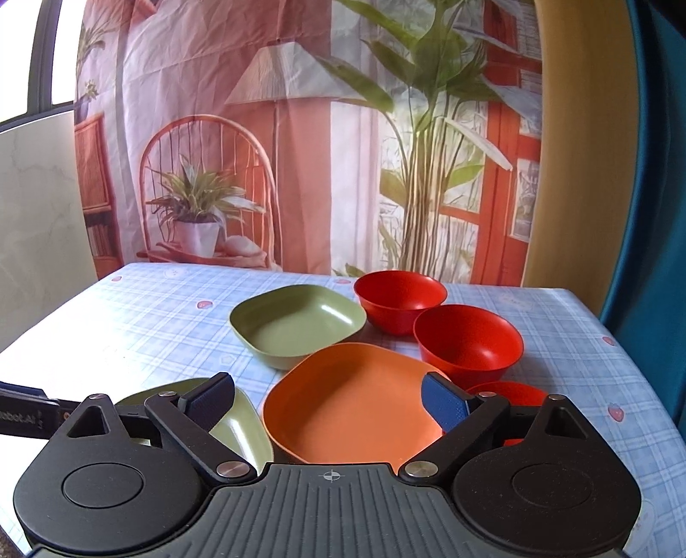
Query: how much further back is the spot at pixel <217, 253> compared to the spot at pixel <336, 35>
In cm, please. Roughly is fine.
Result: 28
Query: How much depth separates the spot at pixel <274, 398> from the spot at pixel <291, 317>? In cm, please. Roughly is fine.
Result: 16
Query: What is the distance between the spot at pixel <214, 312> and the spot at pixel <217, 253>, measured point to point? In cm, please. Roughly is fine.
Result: 32
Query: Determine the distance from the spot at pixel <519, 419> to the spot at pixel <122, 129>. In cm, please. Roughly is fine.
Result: 95
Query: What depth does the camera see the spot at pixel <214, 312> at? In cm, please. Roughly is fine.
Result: 44
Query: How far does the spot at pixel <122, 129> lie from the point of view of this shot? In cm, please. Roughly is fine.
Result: 64
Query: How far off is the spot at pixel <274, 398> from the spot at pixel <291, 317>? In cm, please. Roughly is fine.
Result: 17
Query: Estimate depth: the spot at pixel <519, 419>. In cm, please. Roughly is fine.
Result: 8
